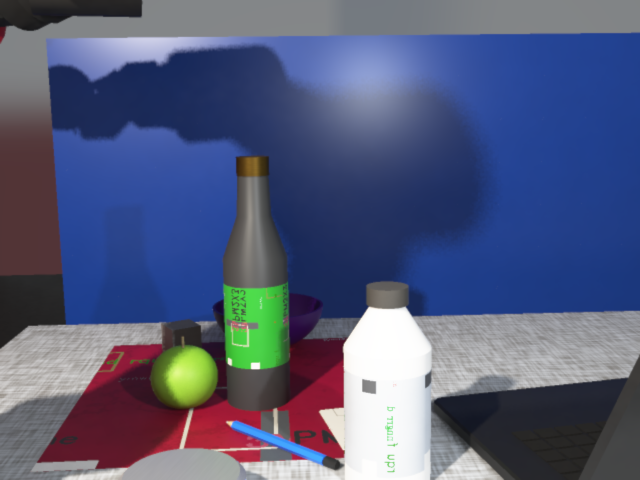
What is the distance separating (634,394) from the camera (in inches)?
15.79

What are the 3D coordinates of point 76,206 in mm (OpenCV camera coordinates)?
(-376, -52, 1169)

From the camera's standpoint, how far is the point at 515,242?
120.8 centimetres

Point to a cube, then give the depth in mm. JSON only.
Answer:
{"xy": [179, 330], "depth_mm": 843}

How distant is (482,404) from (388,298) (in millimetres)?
203

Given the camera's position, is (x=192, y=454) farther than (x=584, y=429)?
No

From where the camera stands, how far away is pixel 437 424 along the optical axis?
2.163 feet

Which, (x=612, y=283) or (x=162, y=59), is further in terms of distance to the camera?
(x=612, y=283)

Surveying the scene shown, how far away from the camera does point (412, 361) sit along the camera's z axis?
521mm

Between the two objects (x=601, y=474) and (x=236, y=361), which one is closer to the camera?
(x=601, y=474)

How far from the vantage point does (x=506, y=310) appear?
1225mm

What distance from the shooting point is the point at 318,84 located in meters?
1.155

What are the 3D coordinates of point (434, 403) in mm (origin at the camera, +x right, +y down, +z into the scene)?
(103, 147, 682)

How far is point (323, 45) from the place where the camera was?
114.6 cm

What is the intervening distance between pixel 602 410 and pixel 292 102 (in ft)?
2.234

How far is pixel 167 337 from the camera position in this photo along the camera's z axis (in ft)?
2.799

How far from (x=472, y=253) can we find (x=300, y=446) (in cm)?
67.5

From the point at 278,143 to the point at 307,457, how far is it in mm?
660
